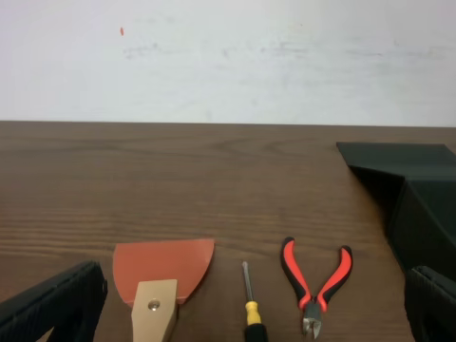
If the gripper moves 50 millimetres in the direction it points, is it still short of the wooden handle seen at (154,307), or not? Yes.
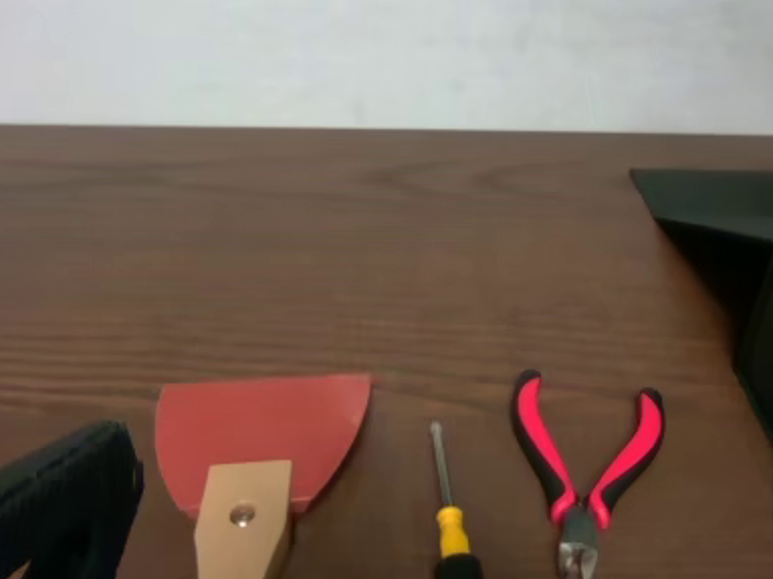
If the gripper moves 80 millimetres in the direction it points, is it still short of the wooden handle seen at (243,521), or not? Yes.
